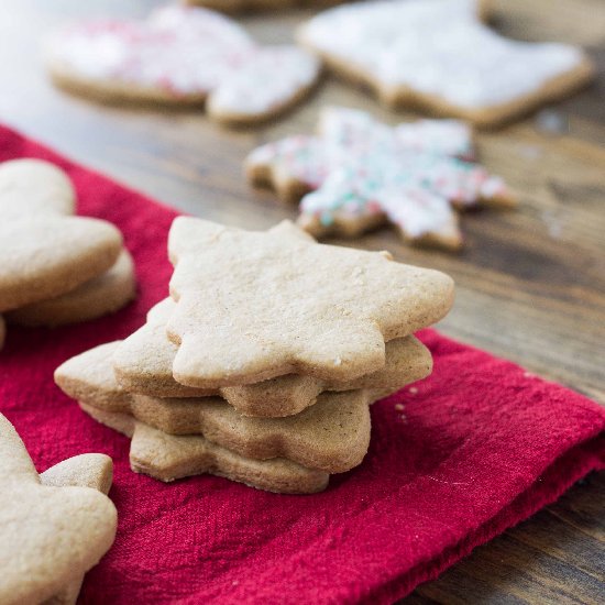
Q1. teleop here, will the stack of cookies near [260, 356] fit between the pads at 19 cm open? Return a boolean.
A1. true

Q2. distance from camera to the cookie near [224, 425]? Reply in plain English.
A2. Roughly 32.4 cm.

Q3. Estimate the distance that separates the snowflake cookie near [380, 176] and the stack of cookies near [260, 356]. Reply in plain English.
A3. roughly 16.2 cm

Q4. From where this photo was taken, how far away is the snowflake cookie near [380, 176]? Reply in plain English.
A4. I'd say 45.6 cm.

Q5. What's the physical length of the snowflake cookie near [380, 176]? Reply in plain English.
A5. 8.7 cm or so.

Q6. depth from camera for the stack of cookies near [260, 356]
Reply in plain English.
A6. About 30.8 cm from the camera.

